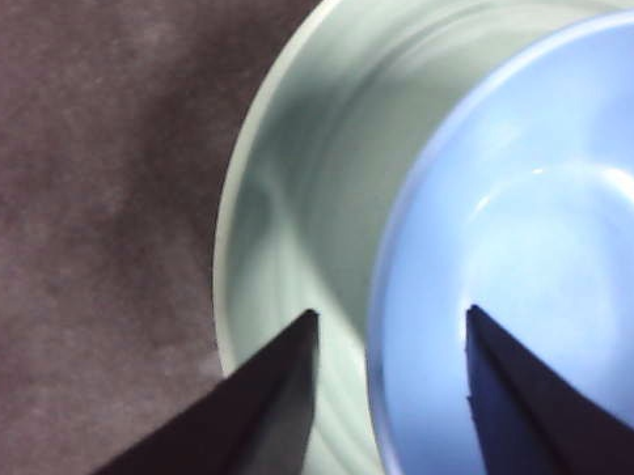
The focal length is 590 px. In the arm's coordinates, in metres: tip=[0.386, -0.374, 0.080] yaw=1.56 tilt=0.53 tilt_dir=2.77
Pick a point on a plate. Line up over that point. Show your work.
Plate: pixel (444, 4)
Going straight down, the gripper lands at: (391, 321)
Gap right in the picture ≈ 0.021 m
Gap up in the picture ≈ 0.086 m
Picture right, in the arm's axes = (cos(yaw), sin(yaw)) = (cos(1.56), sin(1.56)) = (0.011, 1.000)
Picture up, in the arm's axes = (-sin(yaw), cos(yaw)) = (-1.000, 0.011)
Move = gap right × picture right + gap up × picture up = 0.021 × (0.011, 1.000) + 0.086 × (-1.000, 0.011) = (-0.086, 0.022) m
Goal = tip + move = (0.386, -0.374) + (-0.086, 0.022) = (0.300, -0.352) m
Length of the move = √((-0.086)² + 0.022²) = 0.089 m
Lined up before the move (within 0.02 m)? 0.089 ≥ 0.02, so no
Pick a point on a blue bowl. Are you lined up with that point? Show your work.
Blue bowl: pixel (608, 195)
Going straight down, the gripper lands at: (391, 321)
Gap right in the picture ≈ 0.072 m
Gap up in the picture ≈ 0.032 m
Picture right, in the arm's axes = (cos(yaw), sin(yaw)) = (cos(1.56), sin(1.56)) = (0.011, 1.000)
Picture up, in the arm's axes = (-sin(yaw), cos(yaw)) = (-1.000, 0.011)
Move = gap right × picture right + gap up × picture up = 0.072 × (0.011, 1.000) + 0.032 × (-1.000, 0.011) = (-0.031, 0.072) m
Goal = tip + move = (0.386, -0.374) + (-0.031, 0.072) = (0.355, -0.302) m
Length of the move = √((-0.031)² + 0.072²) = 0.078 m
Lined up (within 0.02 m)? 0.078 ≥ 0.02, so no
